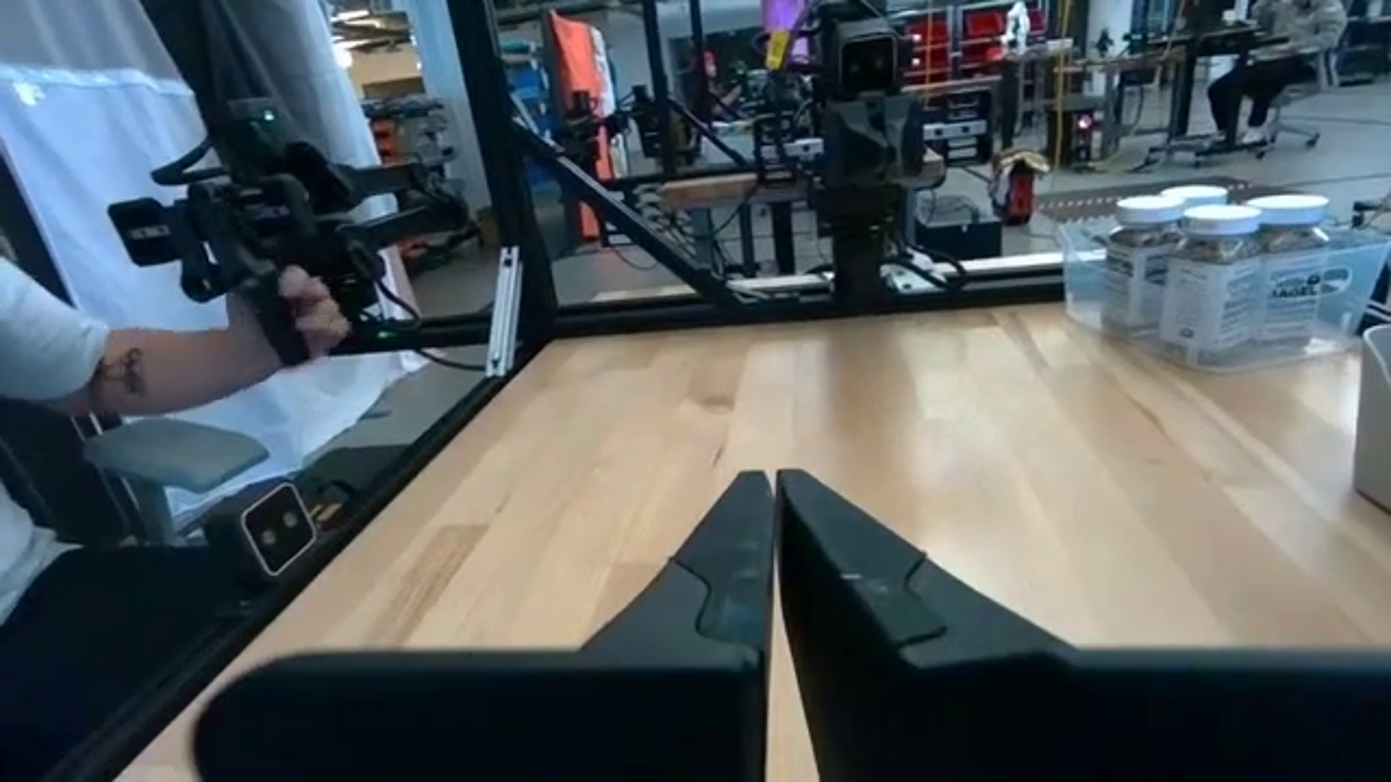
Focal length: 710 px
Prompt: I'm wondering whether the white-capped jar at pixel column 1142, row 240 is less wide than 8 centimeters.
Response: Yes

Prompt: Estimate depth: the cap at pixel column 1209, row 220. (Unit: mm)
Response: Its depth is about 491 millimeters.

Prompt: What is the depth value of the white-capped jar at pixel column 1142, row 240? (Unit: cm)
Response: That's 54.9 centimeters.

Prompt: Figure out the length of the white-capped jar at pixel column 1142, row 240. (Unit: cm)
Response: I'd guess 11.1 centimeters.

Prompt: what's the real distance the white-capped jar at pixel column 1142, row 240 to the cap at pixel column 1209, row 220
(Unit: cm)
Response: About 5.9 centimeters, straight-line.

